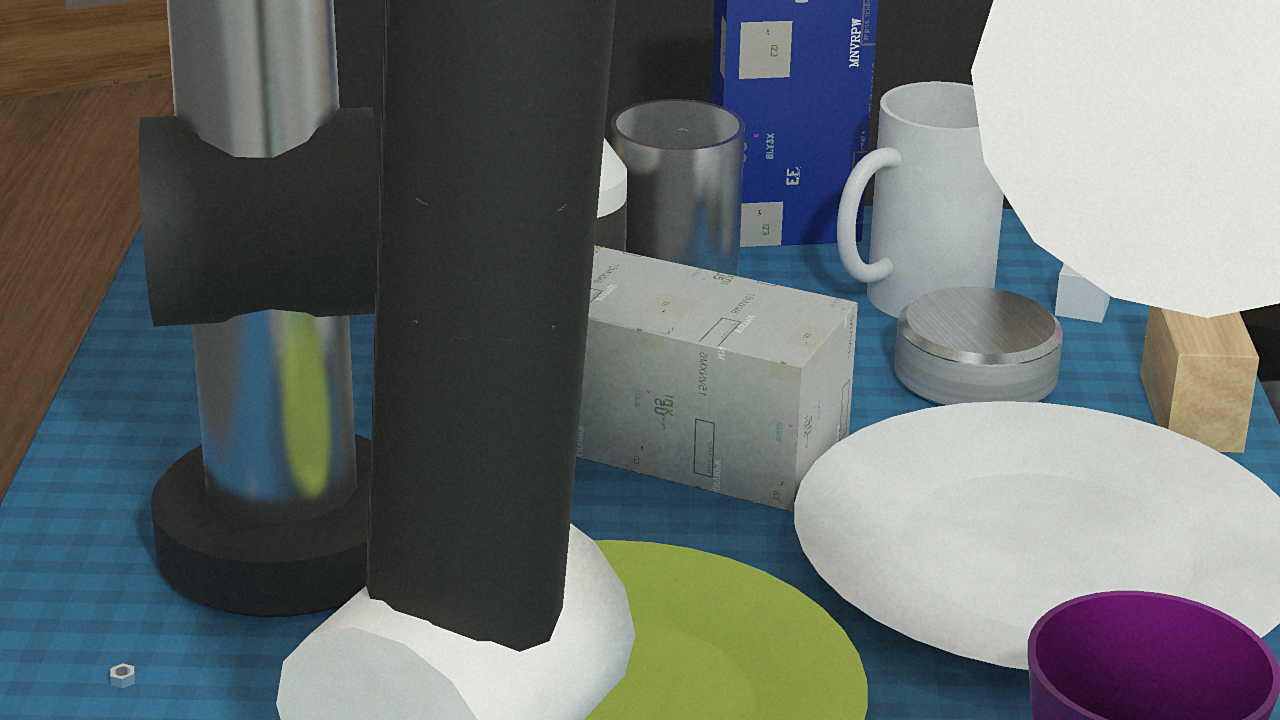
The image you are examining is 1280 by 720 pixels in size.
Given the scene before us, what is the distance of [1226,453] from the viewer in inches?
44.77

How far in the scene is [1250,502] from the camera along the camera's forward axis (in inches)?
42.10

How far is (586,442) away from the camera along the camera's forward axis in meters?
1.116

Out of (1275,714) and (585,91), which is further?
(1275,714)

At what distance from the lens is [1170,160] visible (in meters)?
0.421

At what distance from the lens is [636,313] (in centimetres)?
108.8

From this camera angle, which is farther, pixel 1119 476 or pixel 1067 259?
pixel 1119 476

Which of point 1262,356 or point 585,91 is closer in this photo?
point 585,91

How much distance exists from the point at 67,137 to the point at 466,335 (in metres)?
2.754

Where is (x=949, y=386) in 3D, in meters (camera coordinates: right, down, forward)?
(0.157, 0.013, 1.161)

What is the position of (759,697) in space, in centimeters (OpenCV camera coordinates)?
(4.9, 13.9, 94.5)

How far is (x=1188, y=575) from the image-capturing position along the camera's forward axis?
1032 millimetres

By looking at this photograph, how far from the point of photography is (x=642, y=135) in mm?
1262

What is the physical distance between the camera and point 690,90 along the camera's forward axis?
163.0cm

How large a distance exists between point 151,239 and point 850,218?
0.429 m

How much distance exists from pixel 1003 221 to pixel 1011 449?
0.291 metres

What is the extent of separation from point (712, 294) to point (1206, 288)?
2.241 ft
